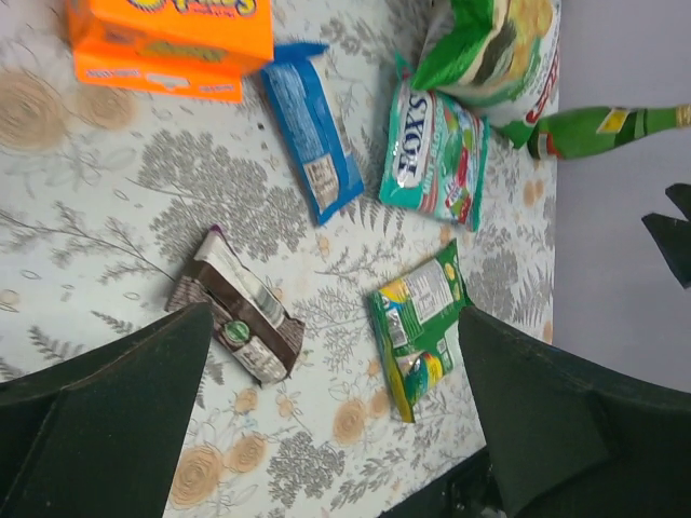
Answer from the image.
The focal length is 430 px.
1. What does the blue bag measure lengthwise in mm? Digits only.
127
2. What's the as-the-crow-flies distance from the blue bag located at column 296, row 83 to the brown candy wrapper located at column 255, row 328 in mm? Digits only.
171
